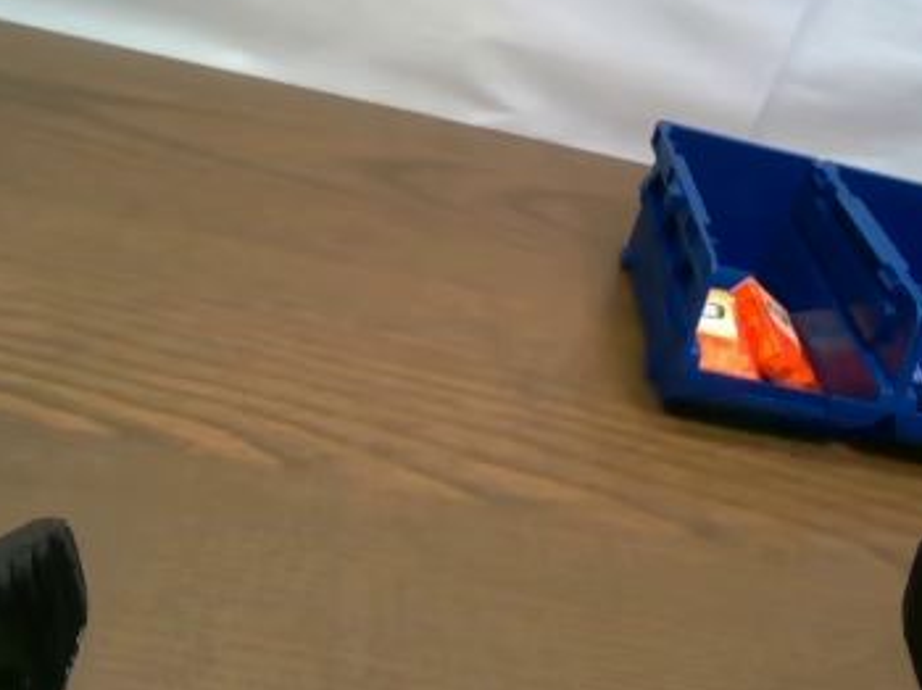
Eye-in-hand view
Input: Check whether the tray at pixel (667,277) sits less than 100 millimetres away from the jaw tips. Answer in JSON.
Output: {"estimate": false}
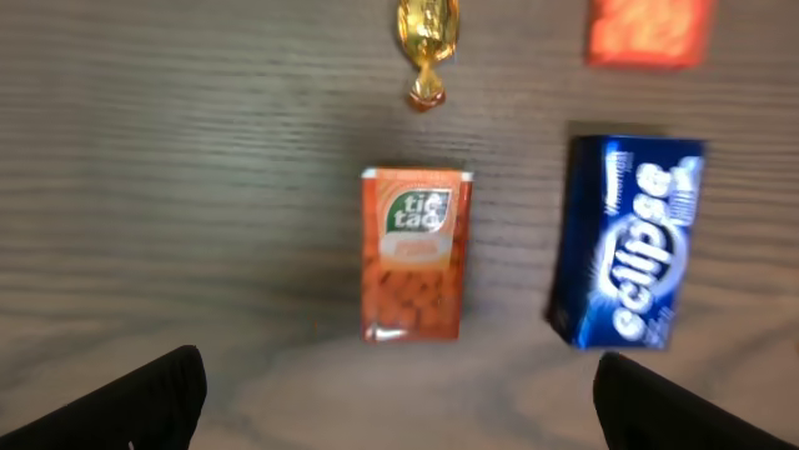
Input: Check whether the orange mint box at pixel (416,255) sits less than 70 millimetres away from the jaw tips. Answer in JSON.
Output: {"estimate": true}
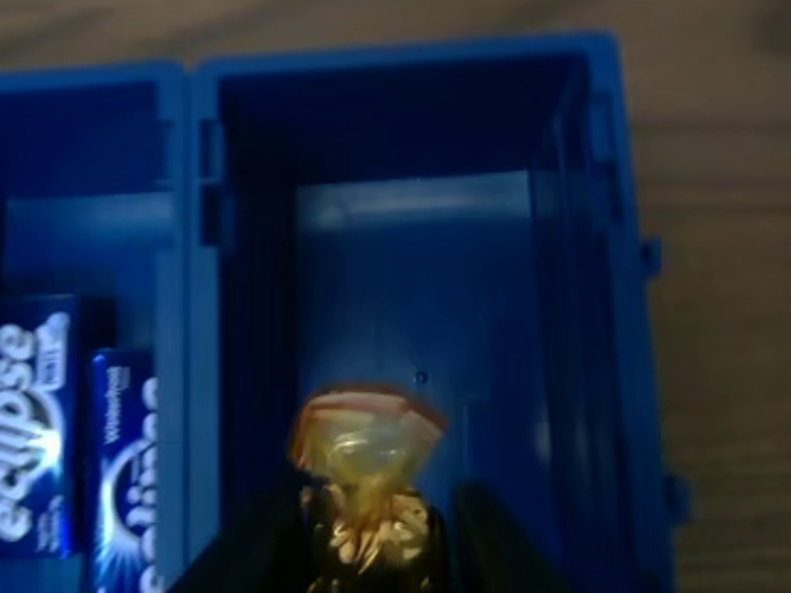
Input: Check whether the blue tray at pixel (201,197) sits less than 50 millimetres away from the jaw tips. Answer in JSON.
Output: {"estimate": false}
